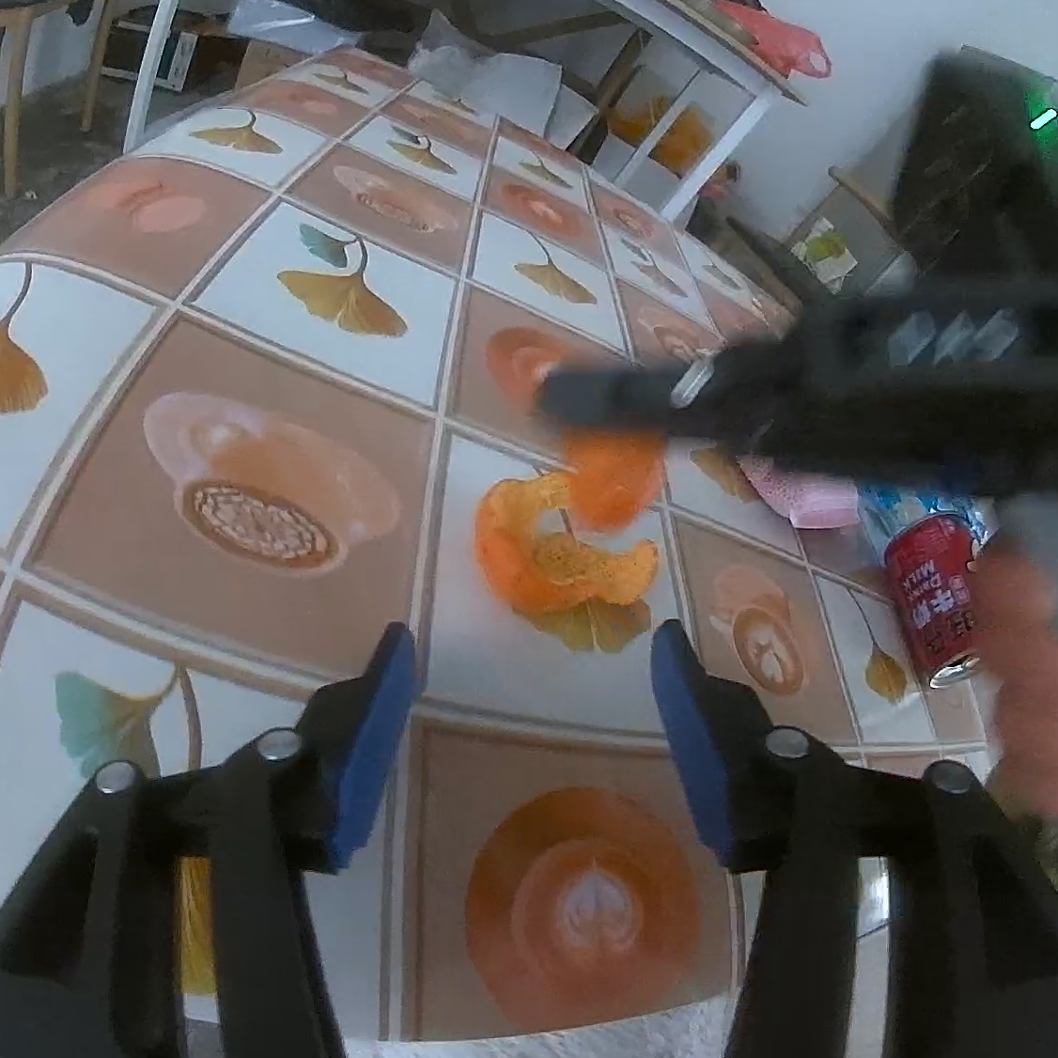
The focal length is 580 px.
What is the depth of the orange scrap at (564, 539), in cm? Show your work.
Actual size ≈ 3.8 cm
Edge pixels: (558, 472), (572, 607)
Size in pixels = √((572 - 558)² + (607 - 472)²) = 136 px
Distance from the camera = focal length · actual size / size in pixels = 580 · 3.8 / 136 = 16.2 cm
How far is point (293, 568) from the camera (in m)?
0.131
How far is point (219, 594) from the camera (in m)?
0.116
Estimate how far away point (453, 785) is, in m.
0.120
